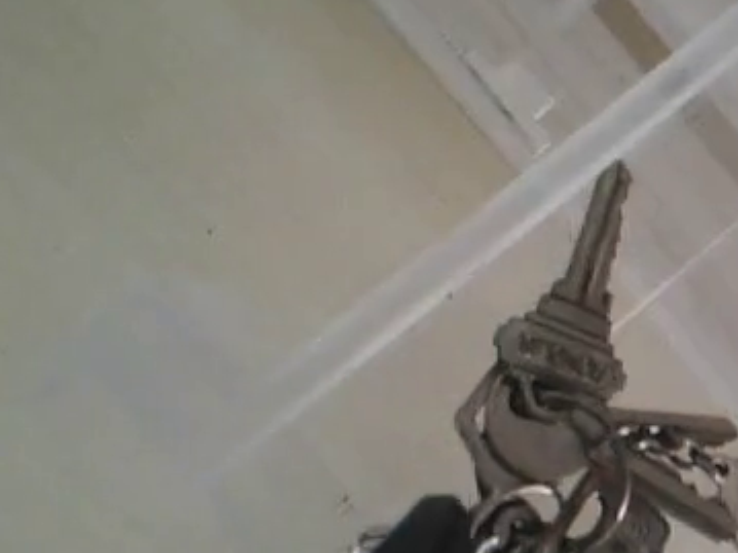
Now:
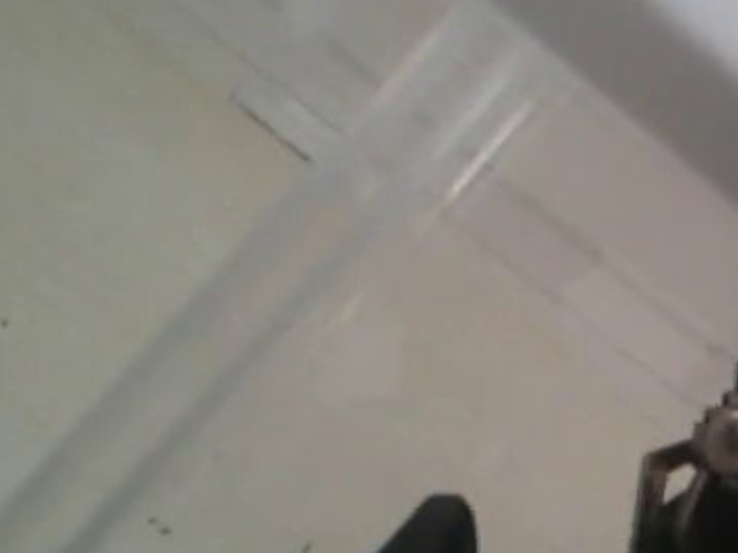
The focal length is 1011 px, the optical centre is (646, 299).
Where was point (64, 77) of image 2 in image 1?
[292, 55]
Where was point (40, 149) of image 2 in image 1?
[263, 106]
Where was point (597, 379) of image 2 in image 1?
[650, 363]
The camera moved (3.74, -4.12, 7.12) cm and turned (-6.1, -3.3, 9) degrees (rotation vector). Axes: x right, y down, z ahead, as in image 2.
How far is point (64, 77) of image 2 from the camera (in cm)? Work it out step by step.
Match in image 1: (292, 55)
Lens distortion: small
Corrected for the turn = (292, 55) rotated by (6.1, 3.3, -9) degrees = (305, -1)
Parallax in x = 305 - 64 = 241 px
Pixels from centre = 305 - 646 = -341 px
Depth = (focal length × move right - pixels from centre × move ahead) / parallax = (1011 × 3.74 - (-341) × 7.12) / 241 = (3781.14 - (-2427.92)) / 241 = 6209.06 / 241 = 25.8 cm
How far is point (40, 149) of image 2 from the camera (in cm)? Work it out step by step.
Match in image 1: (263, 106)
Lens distortion: small
Corrected for the turn = (263, 106) rotated by (6.1, 3.3, -9) degrees = (286, 56)
Parallax in x = 286 - 40 = 246 px
Pixels from centre = 286 - 646 = -360 px
Depth = (focal length × move right - pixels from centre × move ahead) / parallax = (1011 × 3.74 - (-360) × 7.12) / 246 = (3781.14 - (-2563.2)) / 246 = 6344.34 / 246 = 25.8 cm
